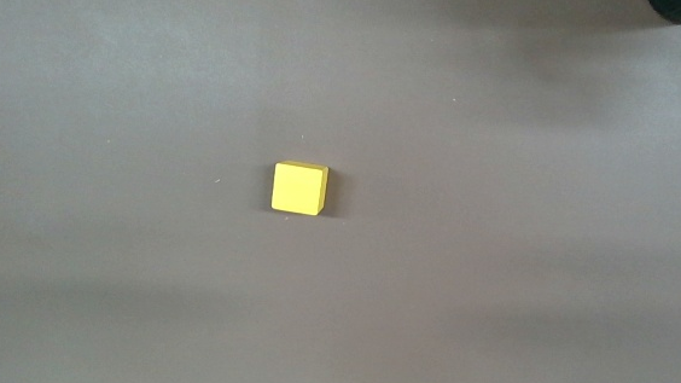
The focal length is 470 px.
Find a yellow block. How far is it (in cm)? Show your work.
Pixel: (301, 181)
Endpoints: (274, 184), (325, 191)
Apparent span = √((325 − 274)² + (191 − 184)²) = 51 px
Actual span ≈ 5.4 cm
Distance from the camera = focal length × actual span ÷ apparent span = 470 × 5.4 ÷ 51 = 49.8 cm
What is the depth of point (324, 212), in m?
0.546
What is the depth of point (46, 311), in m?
0.580
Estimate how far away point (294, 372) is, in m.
0.596
